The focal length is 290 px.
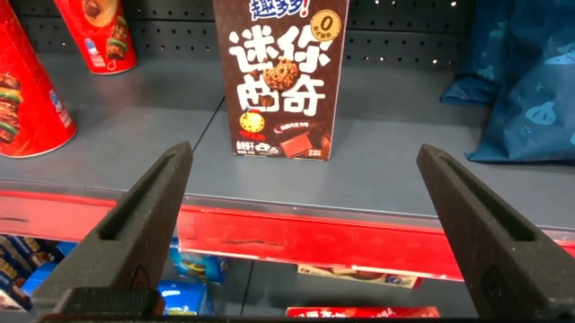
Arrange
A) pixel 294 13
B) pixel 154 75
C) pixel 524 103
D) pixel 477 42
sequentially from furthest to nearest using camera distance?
pixel 154 75 > pixel 477 42 > pixel 524 103 > pixel 294 13

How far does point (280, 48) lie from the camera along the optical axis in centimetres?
22.7

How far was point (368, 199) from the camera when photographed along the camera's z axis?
241 millimetres

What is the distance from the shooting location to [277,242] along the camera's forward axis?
0.797 ft

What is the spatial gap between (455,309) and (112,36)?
0.792 meters

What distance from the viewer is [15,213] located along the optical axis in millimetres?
255

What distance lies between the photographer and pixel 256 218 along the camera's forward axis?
0.235m

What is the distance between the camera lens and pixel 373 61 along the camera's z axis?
0.469 m

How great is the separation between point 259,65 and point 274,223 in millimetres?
129

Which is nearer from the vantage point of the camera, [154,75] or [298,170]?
[298,170]

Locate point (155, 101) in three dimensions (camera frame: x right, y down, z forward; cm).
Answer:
(-15.9, -7.3, 36.8)

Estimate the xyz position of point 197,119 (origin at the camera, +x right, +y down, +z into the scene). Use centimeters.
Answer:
(-9.8, -4.6, 33.7)

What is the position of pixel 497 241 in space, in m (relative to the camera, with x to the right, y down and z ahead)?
(0.055, 0.021, 0.074)

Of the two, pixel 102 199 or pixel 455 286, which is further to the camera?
pixel 455 286

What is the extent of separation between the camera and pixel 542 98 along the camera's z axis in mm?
251

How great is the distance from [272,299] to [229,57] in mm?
538

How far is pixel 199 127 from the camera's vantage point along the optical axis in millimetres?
324

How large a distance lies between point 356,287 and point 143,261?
2.100 feet

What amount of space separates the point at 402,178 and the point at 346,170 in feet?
0.165

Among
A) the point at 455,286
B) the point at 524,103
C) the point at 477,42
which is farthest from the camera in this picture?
the point at 455,286

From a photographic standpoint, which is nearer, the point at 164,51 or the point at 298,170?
the point at 298,170

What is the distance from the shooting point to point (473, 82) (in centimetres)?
36.4

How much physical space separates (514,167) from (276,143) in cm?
22.5
